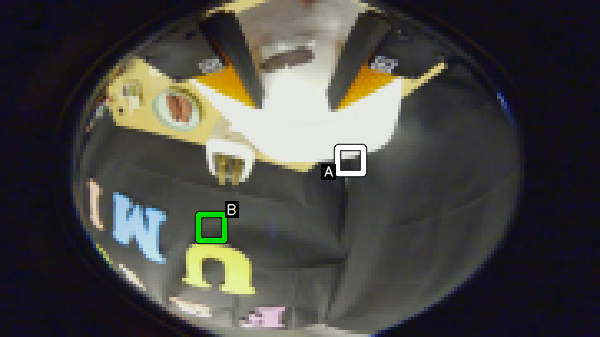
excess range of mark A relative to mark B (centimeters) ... 41.9
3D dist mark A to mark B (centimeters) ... 90.3
